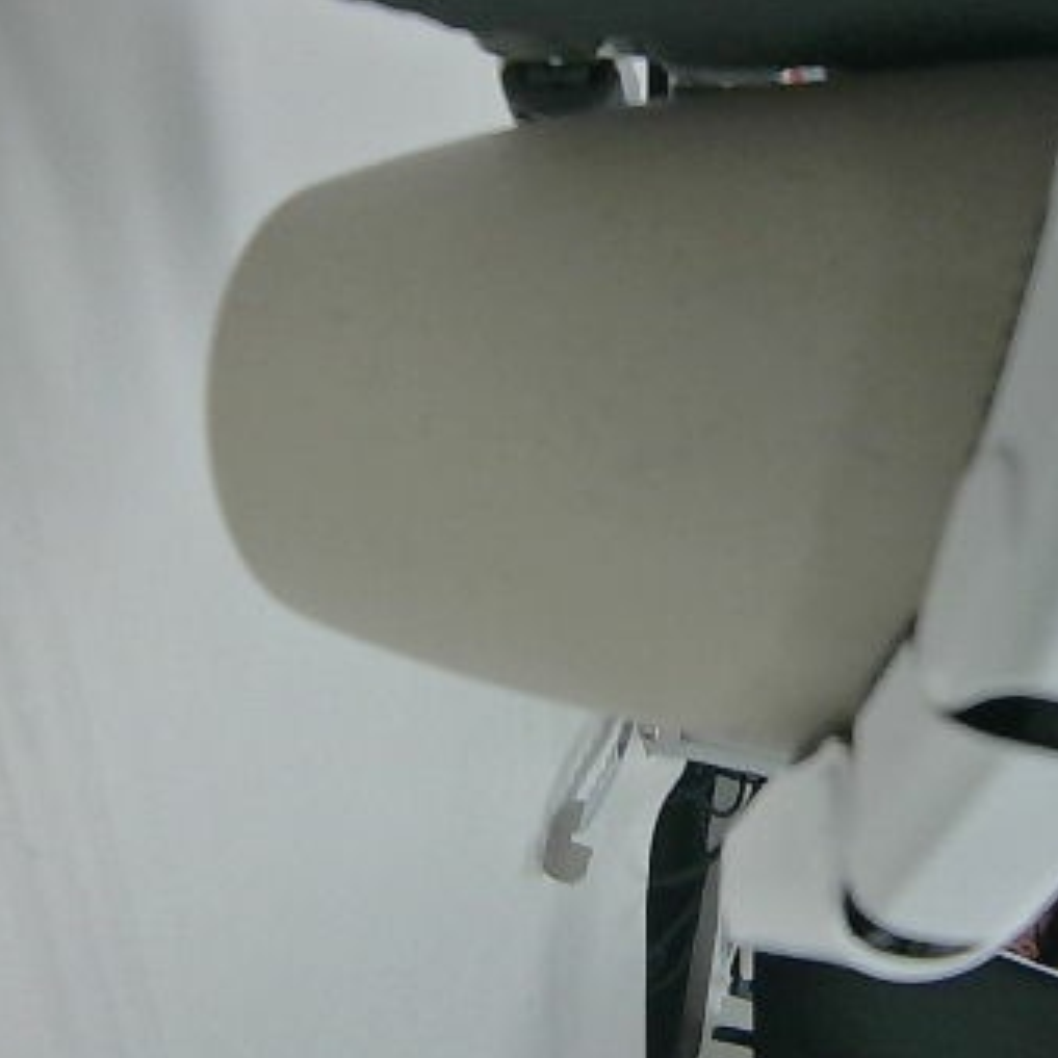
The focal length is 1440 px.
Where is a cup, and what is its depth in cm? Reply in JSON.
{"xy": [628, 410], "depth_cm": 12.1}
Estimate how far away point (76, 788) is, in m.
0.29
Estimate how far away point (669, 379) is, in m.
0.12
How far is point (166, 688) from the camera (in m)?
0.31
